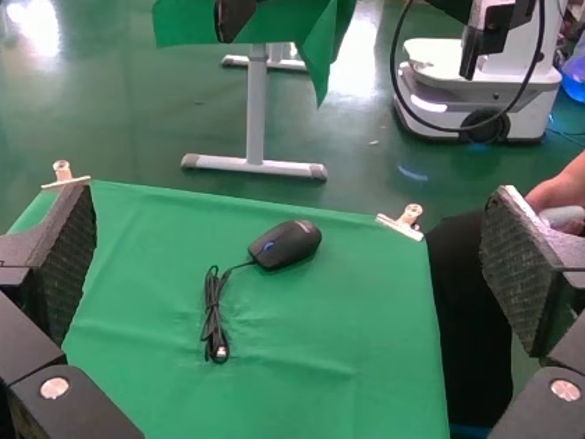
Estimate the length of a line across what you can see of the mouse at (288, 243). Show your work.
Physical size ≈ 10.3 cm
Endpoints: (253, 261), (318, 229)
Size in the image = √((318 − 253)² + (261 − 229)²) = 72 px
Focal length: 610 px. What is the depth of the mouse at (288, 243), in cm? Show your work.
Distance = focal length × physical size ÷ size in the image = 610 × 10.3 ÷ 72 = 87.3 cm
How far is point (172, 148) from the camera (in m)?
2.610
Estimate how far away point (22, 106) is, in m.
2.879
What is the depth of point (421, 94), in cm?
254.7
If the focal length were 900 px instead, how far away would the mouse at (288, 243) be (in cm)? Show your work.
Distance = focal length × physical size ÷ size in the image = 900 × 10.3 ÷ 72 = 128.8 cm
